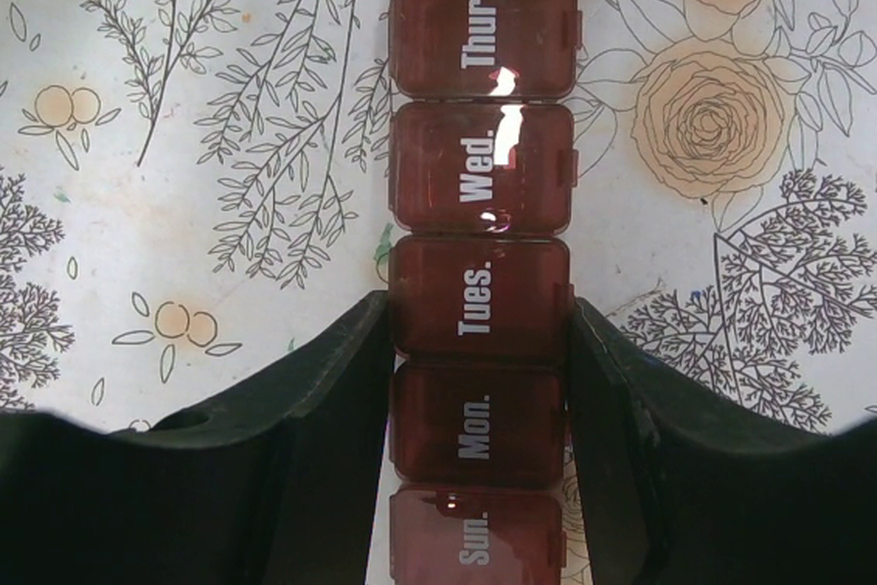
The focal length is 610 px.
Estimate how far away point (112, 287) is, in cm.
15.5
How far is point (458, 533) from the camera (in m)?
0.133
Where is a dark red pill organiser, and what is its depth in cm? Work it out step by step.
Pixel: (481, 168)
Edge pixels: (390, 165), (575, 171)
Span in the image = √((575 - 390)² + (171 - 165)²) = 185 px
Real span ≈ 4.0 cm
Distance from the camera = focal length · real span / span in the image = 610 · 4.0 / 185 = 13.2 cm
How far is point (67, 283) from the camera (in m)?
0.155
